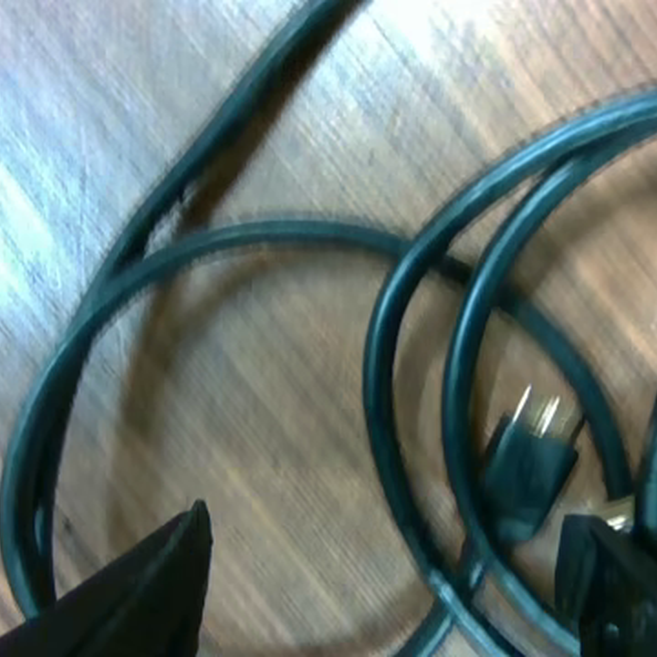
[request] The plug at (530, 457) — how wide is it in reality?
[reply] 1.6 cm
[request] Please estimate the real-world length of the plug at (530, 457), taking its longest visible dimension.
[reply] 2.8 cm
